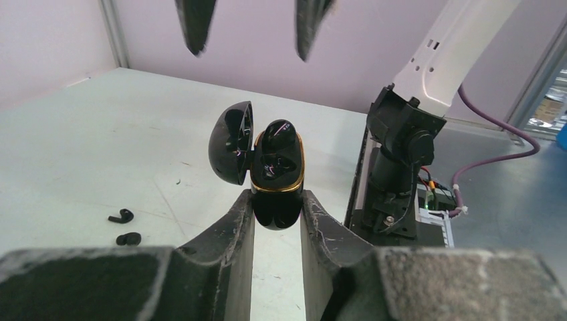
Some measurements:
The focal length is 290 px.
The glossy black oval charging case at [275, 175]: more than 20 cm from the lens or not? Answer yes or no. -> no
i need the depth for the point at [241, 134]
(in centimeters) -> Estimated at 12.2 cm.
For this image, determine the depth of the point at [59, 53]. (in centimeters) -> I'd estimate 67.8 cm.
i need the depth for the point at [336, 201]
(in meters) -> The point at [336, 201] sits about 0.423 m away.
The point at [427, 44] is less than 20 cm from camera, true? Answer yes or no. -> no
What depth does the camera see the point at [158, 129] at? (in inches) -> Its depth is about 22.0 in.
